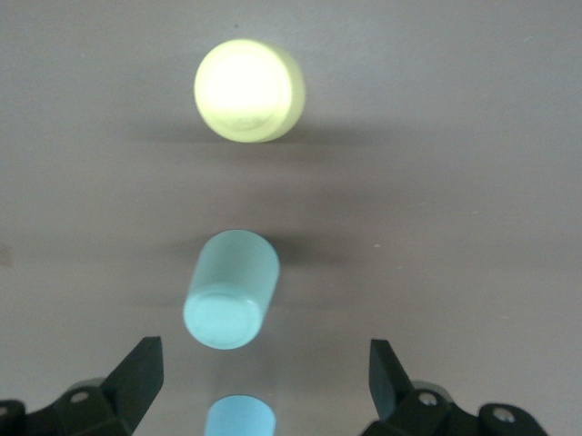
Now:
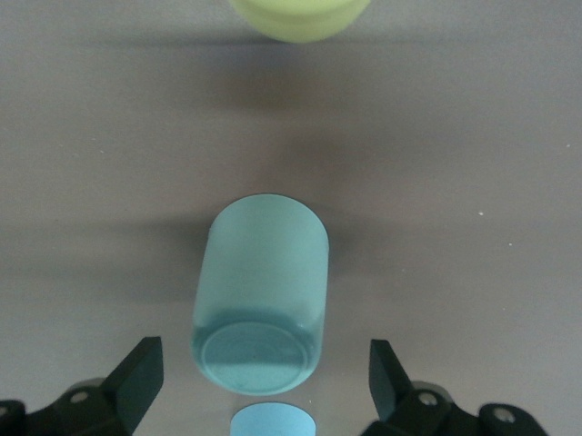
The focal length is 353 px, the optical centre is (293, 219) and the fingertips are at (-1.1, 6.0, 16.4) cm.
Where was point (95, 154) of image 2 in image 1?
[130, 202]
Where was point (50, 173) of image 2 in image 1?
[99, 213]
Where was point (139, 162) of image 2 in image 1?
[158, 207]
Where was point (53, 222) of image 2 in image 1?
[94, 244]
